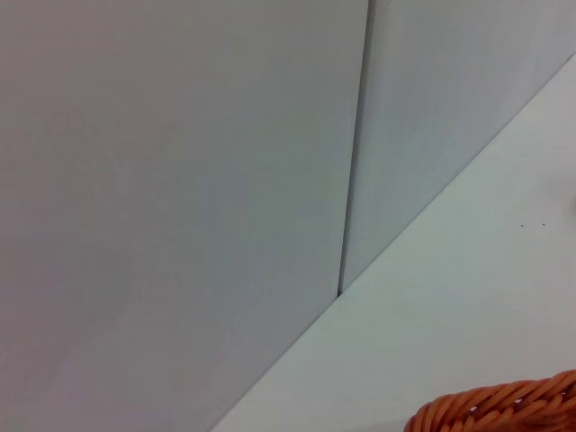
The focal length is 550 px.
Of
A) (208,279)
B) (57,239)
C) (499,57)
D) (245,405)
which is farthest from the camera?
(499,57)

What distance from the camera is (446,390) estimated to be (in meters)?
0.30

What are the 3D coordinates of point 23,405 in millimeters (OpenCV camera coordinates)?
(-82, 59, 176)

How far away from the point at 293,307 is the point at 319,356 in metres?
0.04

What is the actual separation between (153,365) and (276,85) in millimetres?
122

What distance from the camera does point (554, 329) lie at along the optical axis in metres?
0.33

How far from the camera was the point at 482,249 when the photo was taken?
379 mm

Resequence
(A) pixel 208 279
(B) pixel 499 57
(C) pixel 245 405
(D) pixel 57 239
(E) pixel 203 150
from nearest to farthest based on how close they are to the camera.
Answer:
1. (D) pixel 57 239
2. (E) pixel 203 150
3. (A) pixel 208 279
4. (C) pixel 245 405
5. (B) pixel 499 57

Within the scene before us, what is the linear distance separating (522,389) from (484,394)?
0.62 inches

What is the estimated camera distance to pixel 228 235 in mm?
222

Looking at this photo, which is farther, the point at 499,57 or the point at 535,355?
the point at 499,57

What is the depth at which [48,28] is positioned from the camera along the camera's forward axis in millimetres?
124

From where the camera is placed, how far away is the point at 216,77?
174mm

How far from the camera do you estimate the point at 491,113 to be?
43.5 cm

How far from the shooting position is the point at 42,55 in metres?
0.13

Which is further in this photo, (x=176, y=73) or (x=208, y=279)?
(x=208, y=279)

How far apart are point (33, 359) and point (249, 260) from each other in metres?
0.10

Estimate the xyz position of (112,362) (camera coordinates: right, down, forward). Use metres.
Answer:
(-0.062, 0.052, 0.201)

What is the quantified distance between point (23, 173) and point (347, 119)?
0.15 m

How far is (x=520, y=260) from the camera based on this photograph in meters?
0.37

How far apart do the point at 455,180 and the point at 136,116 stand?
330mm

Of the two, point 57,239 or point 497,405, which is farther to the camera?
point 497,405

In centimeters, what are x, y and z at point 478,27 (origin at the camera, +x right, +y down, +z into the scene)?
(11.7, -11.4, 32.9)
